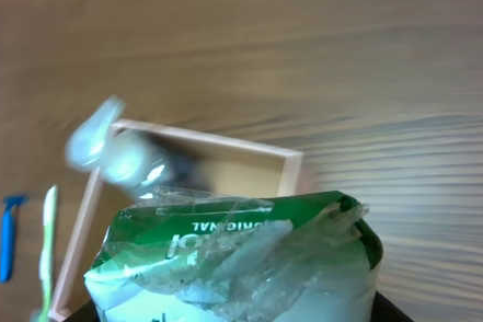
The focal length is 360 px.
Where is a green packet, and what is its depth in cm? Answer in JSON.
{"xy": [231, 278], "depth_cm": 6.4}
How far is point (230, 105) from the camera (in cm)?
41.8
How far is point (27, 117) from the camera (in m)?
0.53
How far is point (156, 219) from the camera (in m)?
0.07
